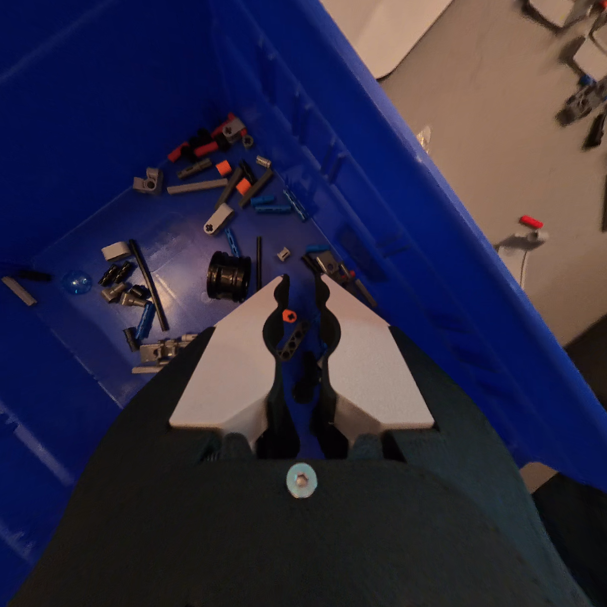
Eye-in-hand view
> At what distance from the camera does pixel [182, 341] appear in centimetres? Digits only.
17.0
> Tell me whether the black wheel hub located at [229, 280] is closer to the camera than the black beam located at [293, 341].
Yes.
> Calculate the distance from the blue bin located at [377, 203] to pixel [298, 436]. Measure in centimetres. Digits only.
16.3
> Estimate the distance between the camera and the blue bin located at [377, 203]. Measure in centimetres. Digits only.
11.0
> Pixel [511, 250] — depth in centimetres? Digits only.
19.0
> At what distance from the camera does pixel [62, 225] appear in centimetres? Digits only.
15.9
